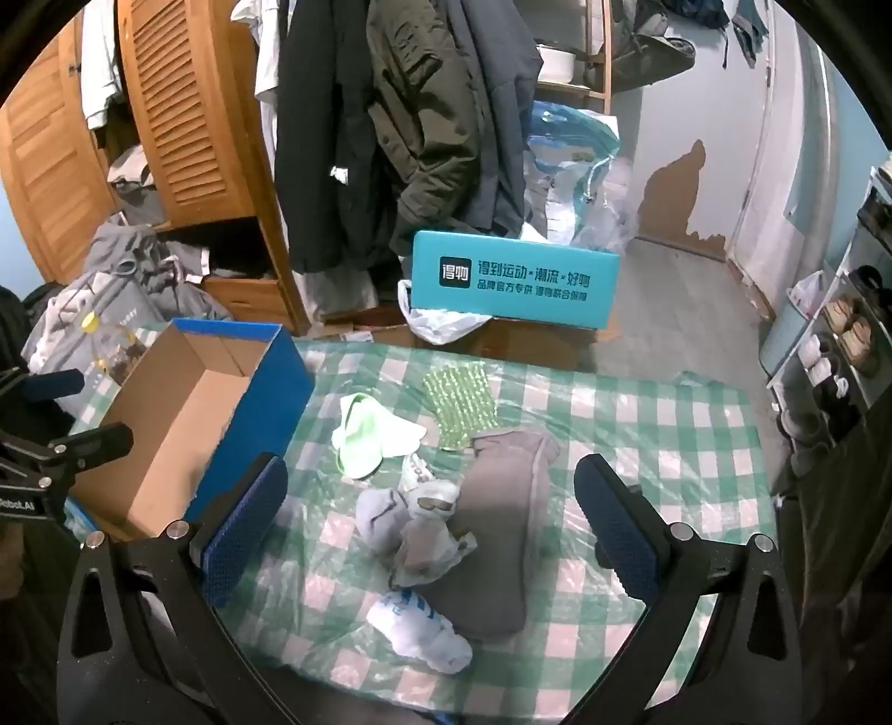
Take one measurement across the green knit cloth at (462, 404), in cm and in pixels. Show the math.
Real size: about 7.2 cm
Endpoints: (433, 412), (492, 396)
Size in the image = sqrt((492 - 433)^2 + (412 - 396)^2) = 61 px
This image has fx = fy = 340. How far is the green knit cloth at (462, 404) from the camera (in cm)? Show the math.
Depth = focal length * real size / size in the image = 340 * 7.2 / 61 = 40.1 cm
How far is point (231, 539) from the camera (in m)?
0.067
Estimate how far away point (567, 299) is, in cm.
53.7
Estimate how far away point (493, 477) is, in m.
0.297
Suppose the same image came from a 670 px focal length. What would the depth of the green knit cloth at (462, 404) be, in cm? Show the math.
Depth = focal length * real size / size in the image = 670 * 7.2 / 61 = 79.1 cm
